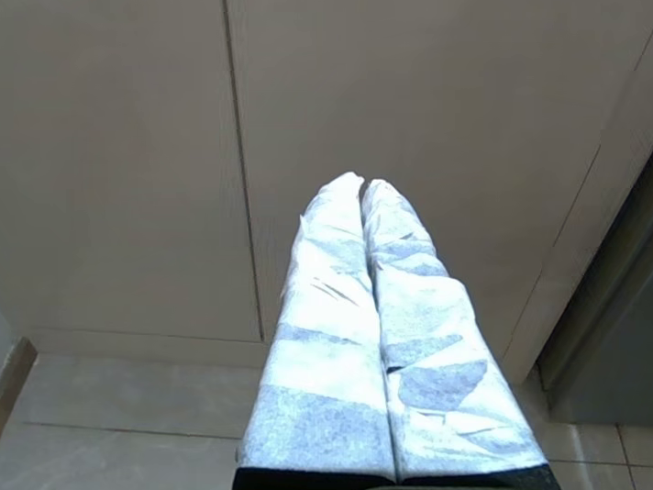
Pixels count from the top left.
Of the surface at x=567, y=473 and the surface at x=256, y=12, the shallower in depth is the surface at x=256, y=12.
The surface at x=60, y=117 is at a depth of 75cm.
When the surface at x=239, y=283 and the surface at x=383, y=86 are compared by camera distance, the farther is the surface at x=239, y=283.
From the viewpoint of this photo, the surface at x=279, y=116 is 74cm away.
